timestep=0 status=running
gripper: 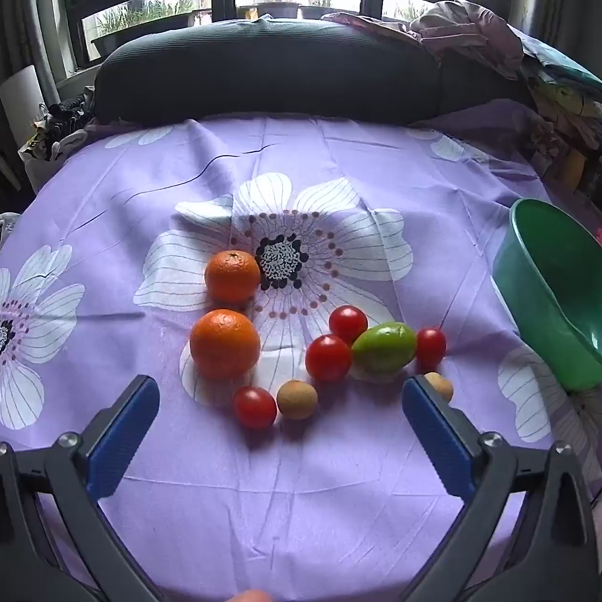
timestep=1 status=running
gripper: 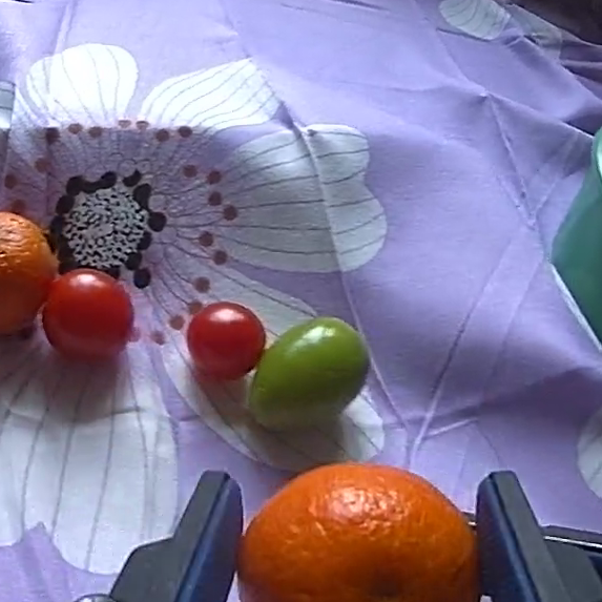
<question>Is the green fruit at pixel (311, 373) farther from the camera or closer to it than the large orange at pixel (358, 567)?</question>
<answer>farther</answer>
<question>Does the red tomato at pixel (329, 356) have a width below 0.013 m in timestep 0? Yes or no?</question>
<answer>no</answer>
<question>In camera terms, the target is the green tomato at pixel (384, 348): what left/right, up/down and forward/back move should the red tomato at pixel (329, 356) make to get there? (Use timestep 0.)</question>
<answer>0.037 m right, then 0.004 m up, then 0.001 m forward</answer>
